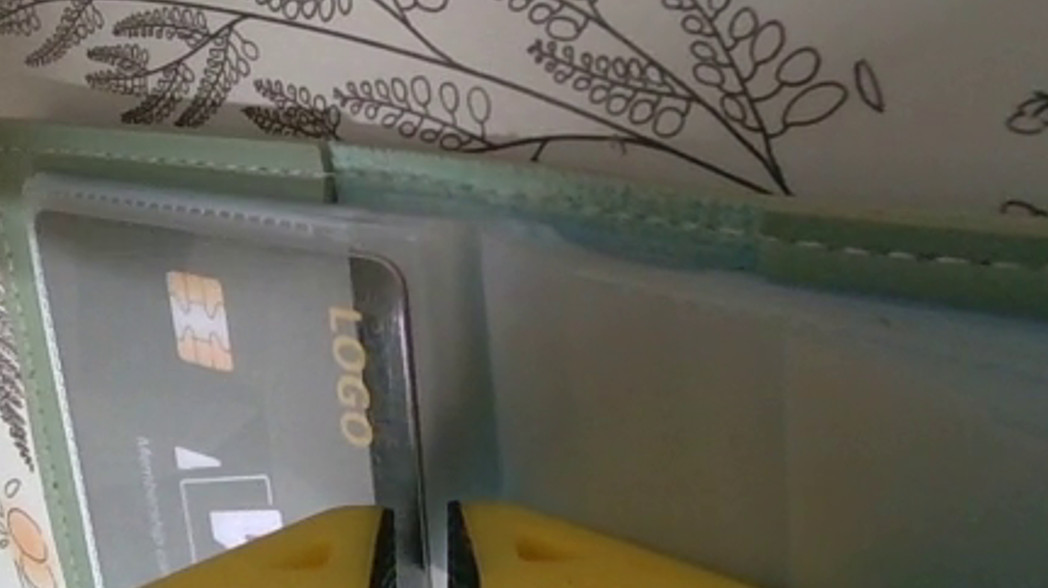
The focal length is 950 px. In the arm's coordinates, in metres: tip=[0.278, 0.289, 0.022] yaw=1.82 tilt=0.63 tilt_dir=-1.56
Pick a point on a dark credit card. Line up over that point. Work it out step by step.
Dark credit card: at (237, 385)
Where the gripper would land: (432, 535)
Gap right in the image ≈ -0.025 m
Gap up in the image ≈ 0.010 m
Image right, in the arm's axes = (cos(yaw), sin(yaw)) = (cos(1.82), sin(1.82)) = (-0.247, 0.969)
Image up, in the arm's axes = (-sin(yaw), cos(yaw)) = (-0.969, -0.247)
Move = gap right × image right + gap up × image up = -0.025 × (-0.247, 0.969) + 0.010 × (-0.969, -0.247) = (-0.004, -0.027) m
Target = tip + move = (0.278, 0.289) + (-0.004, -0.027) = (0.274, 0.262) m
Distance to move = √((-0.004)² + (-0.027)²) = 0.027 m
Lined up before moving (within 0.02 m)? 0.027 ≥ 0.02, so no
